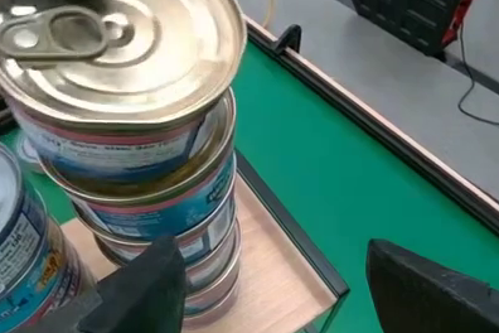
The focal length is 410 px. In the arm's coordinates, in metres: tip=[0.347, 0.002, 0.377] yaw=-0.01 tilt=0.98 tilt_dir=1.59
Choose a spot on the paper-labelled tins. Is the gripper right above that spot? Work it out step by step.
Paper-labelled tins: pixel (106, 92)
Where the gripper would land: below the image
Error right in the image ≈ -0.051 m
Error up in the image ≈ 0.047 m
Image right, in the arm's axes = (cos(yaw), sin(yaw)) = (cos(-0.01), sin(-0.01)) = (1.000, -0.010)
Image up, in the arm's axes = (-sin(yaw), cos(yaw)) = (0.010, 1.000)
Move = error right · image right + error up · image up = -0.051 · (1.000, -0.010) + 0.047 · (0.010, 1.000) = (-0.051, 0.048) m
New position = tip + move = (0.347, 0.002) + (-0.051, 0.048) = (0.296, 0.050) m
Length of the move = √((-0.051)² + 0.048²) = 0.070 m
Lined up (within 0.02 m)? 0.070 ≥ 0.02, so no
